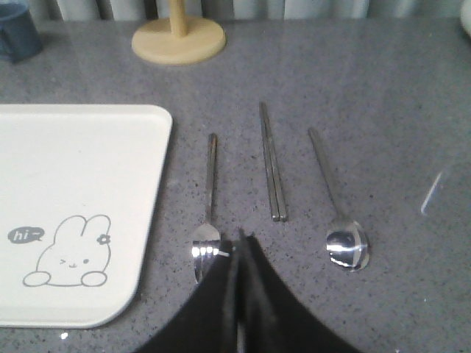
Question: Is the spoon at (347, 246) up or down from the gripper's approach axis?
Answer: down

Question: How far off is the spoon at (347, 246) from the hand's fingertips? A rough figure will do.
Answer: about 0.22 m

